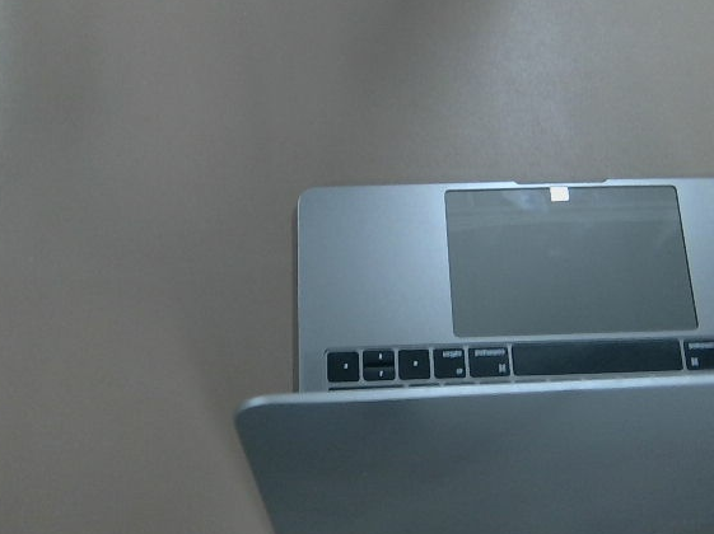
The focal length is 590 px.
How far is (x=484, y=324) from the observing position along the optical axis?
12.71 inches

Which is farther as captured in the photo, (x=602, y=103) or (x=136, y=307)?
(x=602, y=103)

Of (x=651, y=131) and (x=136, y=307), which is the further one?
(x=651, y=131)

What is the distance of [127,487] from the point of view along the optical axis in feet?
1.02

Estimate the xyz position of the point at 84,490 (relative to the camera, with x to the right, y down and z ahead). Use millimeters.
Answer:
(-142, 117, 311)

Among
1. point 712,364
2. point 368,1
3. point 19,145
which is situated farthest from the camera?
point 368,1

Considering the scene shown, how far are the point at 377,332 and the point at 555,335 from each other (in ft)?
0.32

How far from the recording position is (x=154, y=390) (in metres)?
0.32

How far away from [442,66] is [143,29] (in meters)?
0.19

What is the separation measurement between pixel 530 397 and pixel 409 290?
0.622 feet

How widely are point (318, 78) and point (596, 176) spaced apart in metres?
0.18

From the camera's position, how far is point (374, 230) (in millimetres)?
336

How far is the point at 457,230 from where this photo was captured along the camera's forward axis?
0.34 meters

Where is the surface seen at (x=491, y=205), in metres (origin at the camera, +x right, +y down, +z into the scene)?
(0.078, -0.036, 0.339)

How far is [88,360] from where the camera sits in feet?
1.07

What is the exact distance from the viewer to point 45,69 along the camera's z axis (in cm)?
36.6

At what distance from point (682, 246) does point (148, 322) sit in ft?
1.00

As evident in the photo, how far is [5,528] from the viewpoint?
307 millimetres

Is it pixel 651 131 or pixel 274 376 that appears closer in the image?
pixel 274 376

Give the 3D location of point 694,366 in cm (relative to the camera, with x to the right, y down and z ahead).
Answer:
(18.4, 5.4, 31.8)

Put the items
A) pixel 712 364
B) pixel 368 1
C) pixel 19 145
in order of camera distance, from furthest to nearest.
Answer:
pixel 368 1
pixel 19 145
pixel 712 364

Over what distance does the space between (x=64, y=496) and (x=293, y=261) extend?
0.17 metres

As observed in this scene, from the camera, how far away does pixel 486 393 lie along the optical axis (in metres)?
0.14
